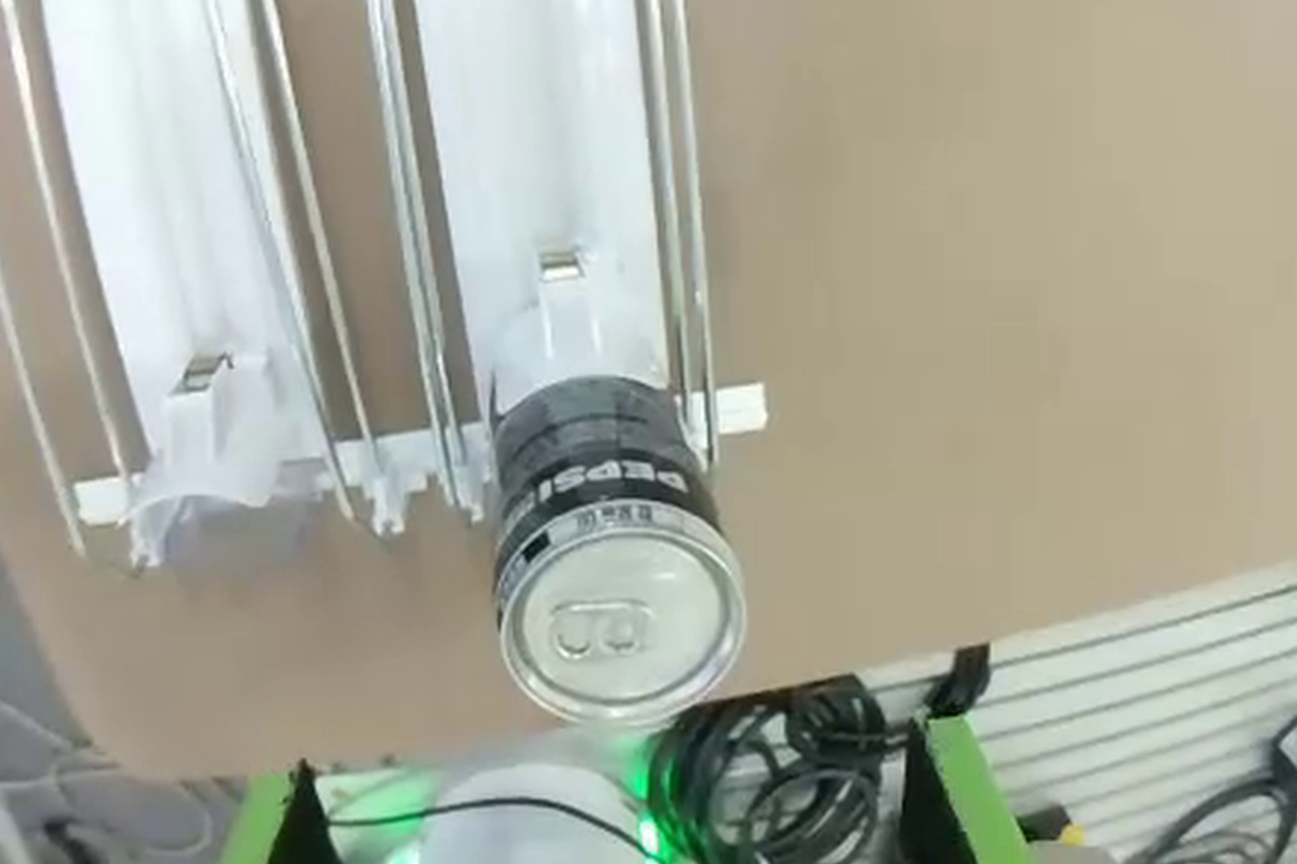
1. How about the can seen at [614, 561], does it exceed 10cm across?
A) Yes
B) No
B
